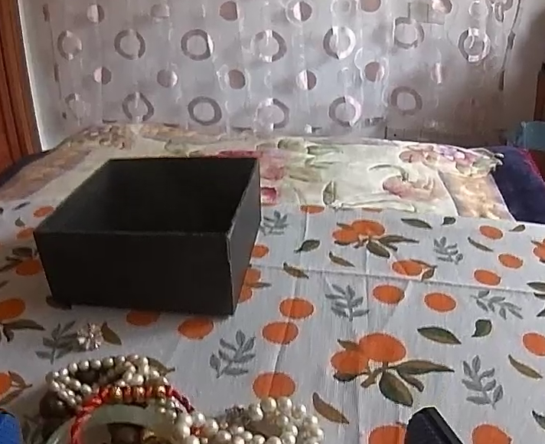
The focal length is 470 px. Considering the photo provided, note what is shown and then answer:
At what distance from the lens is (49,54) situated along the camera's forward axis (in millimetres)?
2093

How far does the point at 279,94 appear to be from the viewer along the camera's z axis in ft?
7.03

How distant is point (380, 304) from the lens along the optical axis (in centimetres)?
29.2

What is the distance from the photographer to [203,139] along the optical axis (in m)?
1.46

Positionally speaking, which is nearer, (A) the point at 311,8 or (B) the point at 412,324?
(B) the point at 412,324

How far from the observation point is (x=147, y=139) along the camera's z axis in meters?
1.45

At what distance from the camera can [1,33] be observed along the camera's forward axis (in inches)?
46.28

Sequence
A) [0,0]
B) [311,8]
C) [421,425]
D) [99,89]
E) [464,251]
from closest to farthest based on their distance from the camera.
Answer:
[421,425], [464,251], [0,0], [311,8], [99,89]

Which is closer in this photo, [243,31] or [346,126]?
[243,31]

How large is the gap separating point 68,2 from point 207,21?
702 mm

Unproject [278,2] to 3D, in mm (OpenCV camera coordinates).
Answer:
(48, -978, 1948)

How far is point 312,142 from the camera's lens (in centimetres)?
141.2

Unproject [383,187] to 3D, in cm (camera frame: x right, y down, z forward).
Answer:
(27.4, -8.8, 114.7)

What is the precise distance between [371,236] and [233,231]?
5.61 inches

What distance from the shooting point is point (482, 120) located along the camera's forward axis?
204.7 centimetres

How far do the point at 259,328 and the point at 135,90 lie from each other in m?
2.13

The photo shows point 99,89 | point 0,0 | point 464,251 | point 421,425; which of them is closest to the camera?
point 421,425

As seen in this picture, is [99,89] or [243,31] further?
[99,89]

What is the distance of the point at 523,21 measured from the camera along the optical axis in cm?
183.2

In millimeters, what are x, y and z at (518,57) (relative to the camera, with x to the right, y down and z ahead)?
(1166, -797, 1913)

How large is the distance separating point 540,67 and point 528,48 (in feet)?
0.36

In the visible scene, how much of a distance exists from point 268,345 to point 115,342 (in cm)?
9.0

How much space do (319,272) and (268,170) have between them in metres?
0.92
